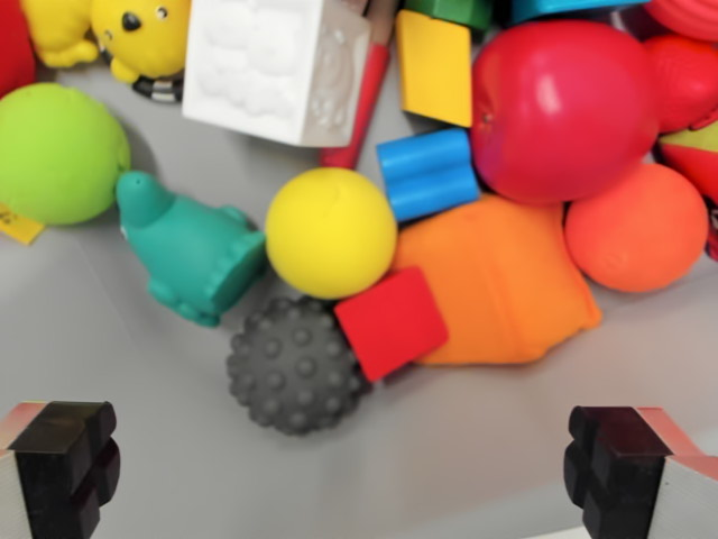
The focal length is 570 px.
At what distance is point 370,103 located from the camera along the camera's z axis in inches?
10.64

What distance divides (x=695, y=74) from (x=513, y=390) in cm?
15.6

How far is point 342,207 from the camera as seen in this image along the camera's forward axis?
24.5 centimetres

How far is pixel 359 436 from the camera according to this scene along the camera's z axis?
0.905ft

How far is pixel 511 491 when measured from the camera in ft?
0.711

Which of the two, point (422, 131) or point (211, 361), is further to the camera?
point (211, 361)

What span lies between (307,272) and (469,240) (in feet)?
0.241

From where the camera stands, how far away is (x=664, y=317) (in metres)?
0.273

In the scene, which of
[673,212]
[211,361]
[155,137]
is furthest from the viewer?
[211,361]

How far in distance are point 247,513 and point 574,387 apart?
155 mm

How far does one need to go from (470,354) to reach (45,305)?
0.648 ft

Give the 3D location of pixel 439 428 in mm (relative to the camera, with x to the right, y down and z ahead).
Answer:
(33, 72, 261)

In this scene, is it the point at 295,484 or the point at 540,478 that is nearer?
the point at 540,478

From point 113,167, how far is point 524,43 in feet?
0.592

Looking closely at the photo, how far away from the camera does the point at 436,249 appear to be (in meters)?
0.266

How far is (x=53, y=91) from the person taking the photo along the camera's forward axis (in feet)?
0.798

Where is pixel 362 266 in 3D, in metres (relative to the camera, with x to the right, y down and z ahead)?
(-0.002, -0.002, 0.252)

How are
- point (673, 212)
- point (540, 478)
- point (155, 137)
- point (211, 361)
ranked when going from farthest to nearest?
point (211, 361) > point (155, 137) > point (673, 212) > point (540, 478)

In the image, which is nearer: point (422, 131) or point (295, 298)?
point (422, 131)

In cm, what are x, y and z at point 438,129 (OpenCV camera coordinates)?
(3.6, -7.1, 28.4)

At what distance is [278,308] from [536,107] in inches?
5.71

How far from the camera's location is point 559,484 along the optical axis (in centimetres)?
21.2

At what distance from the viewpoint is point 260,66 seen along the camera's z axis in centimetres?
22.1
